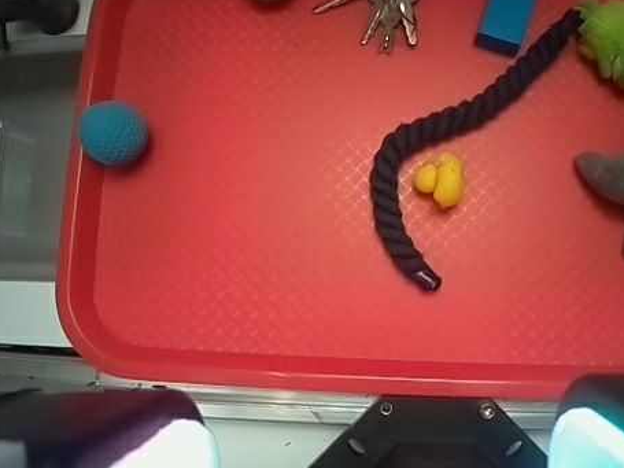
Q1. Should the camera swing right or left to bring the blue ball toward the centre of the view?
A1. left

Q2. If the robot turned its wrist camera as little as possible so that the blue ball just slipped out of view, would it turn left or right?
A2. right

